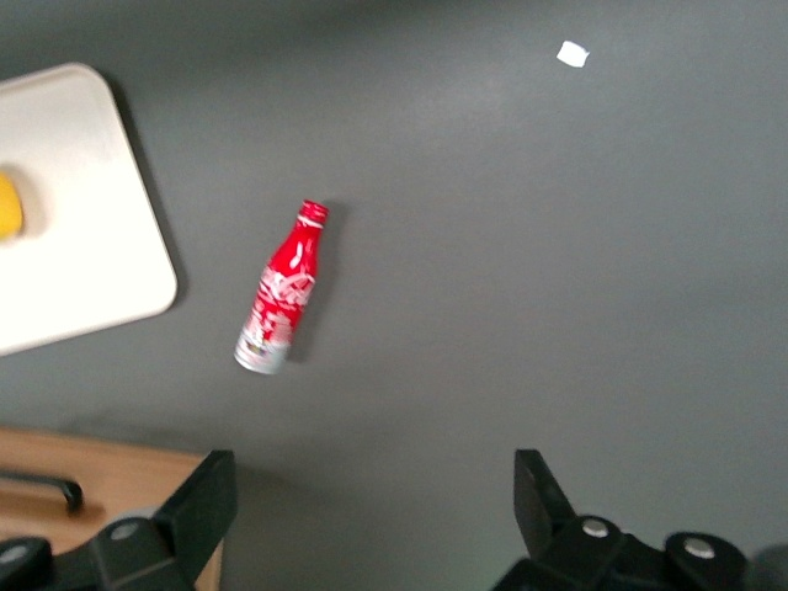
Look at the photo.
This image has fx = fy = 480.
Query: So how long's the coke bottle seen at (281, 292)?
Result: roughly 18.7 cm
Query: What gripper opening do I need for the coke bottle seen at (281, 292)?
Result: roughly 5.1 cm
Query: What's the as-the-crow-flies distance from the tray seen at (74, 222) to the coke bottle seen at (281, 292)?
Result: roughly 25.3 cm
